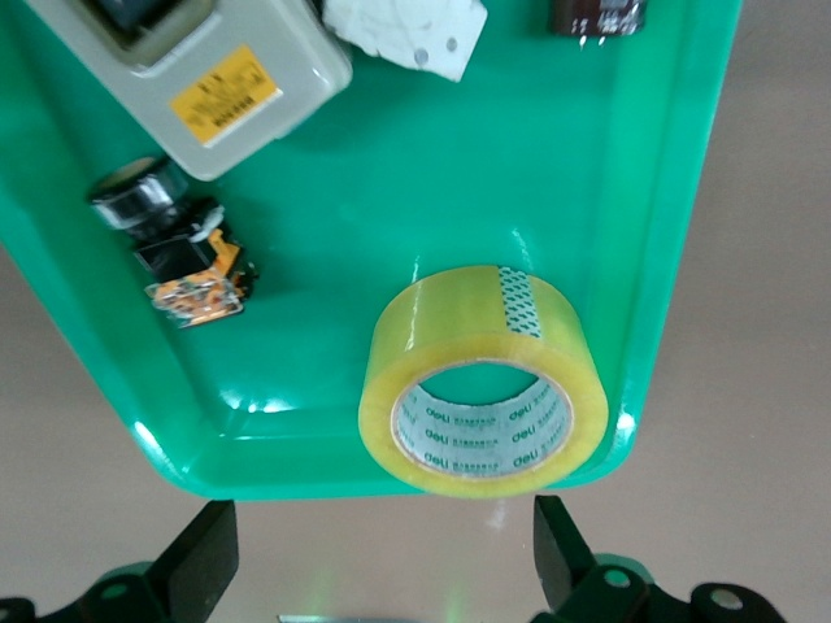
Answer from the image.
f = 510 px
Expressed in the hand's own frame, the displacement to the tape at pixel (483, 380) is 4.5 cm right, 1.7 cm up and 11.5 cm forward.
